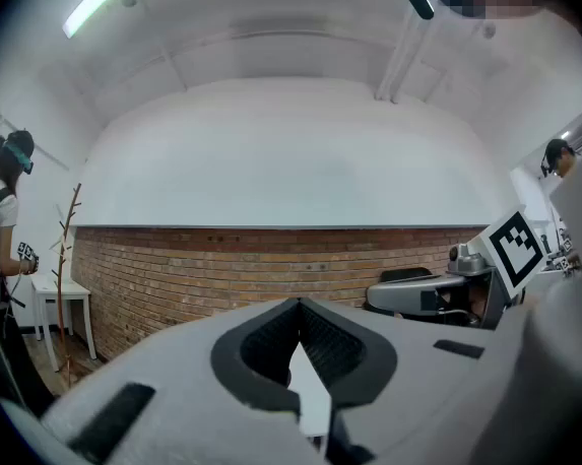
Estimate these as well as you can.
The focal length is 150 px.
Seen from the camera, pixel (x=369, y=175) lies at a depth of 0.887 metres.
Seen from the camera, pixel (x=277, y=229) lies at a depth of 0.976 metres.
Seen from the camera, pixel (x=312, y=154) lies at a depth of 0.922 metres.
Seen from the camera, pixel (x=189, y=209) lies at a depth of 0.859 metres.
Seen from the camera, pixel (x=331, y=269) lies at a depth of 0.914 metres.
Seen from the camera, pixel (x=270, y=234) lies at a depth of 0.971 metres.
